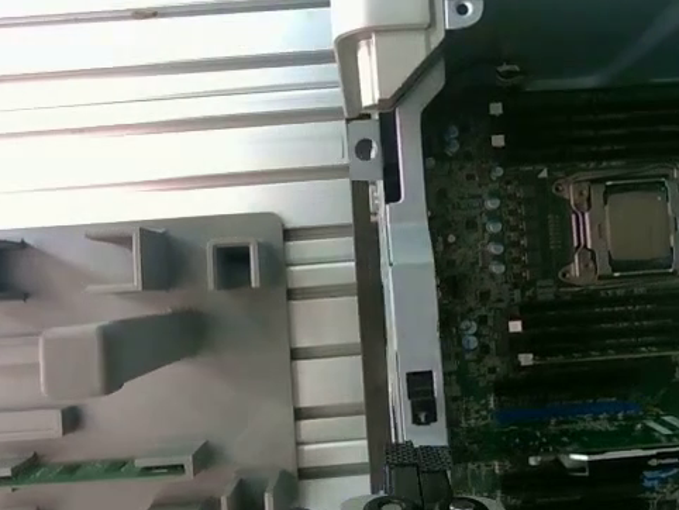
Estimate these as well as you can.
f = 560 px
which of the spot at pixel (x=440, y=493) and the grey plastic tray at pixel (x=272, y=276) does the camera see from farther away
The grey plastic tray at pixel (x=272, y=276)
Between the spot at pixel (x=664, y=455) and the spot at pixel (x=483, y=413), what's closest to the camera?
The spot at pixel (x=664, y=455)
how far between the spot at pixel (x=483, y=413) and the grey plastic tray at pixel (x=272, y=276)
16.2 cm
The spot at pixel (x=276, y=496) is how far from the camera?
33.5 cm
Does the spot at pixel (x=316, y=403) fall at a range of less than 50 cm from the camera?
Yes
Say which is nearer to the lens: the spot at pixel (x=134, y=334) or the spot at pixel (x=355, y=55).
The spot at pixel (x=355, y=55)
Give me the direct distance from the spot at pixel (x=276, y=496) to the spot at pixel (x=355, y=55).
25.4 cm
